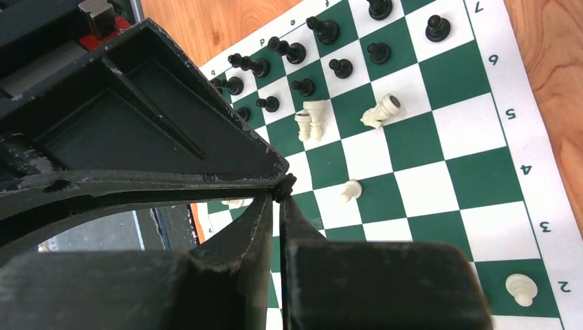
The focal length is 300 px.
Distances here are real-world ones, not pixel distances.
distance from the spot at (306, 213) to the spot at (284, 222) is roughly 179mm
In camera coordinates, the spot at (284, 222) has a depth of 101mm.
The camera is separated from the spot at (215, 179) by 115mm.
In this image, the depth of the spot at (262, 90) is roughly 296mm.
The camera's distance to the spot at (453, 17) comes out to 201mm.
